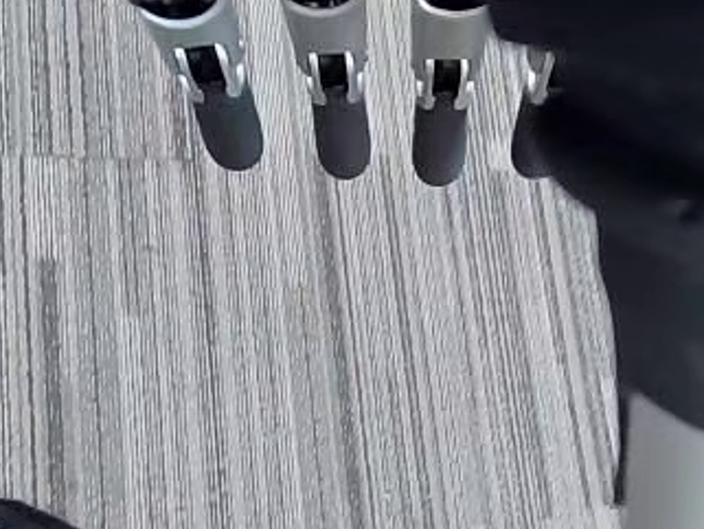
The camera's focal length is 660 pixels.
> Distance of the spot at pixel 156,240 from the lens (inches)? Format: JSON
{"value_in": 23.8}
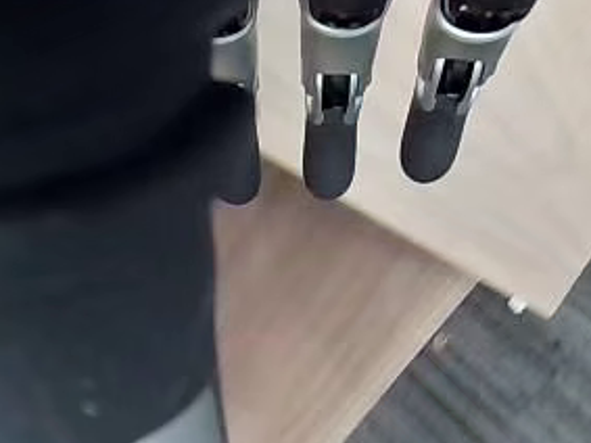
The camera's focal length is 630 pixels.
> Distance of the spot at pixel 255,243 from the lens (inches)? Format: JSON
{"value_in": 29.5}
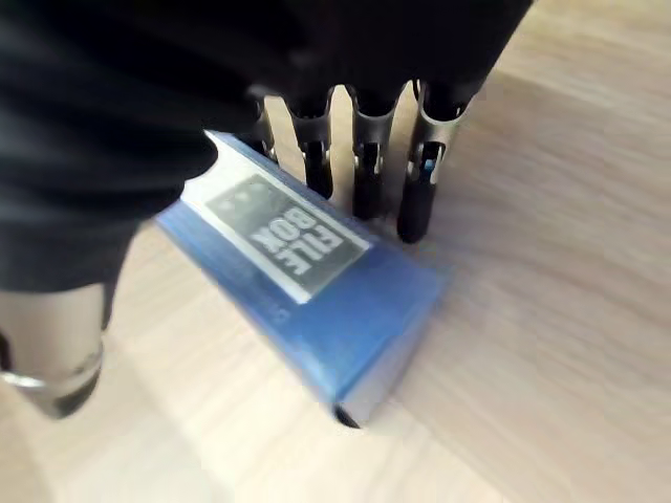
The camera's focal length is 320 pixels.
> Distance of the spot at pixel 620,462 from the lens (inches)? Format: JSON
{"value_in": 5.2}
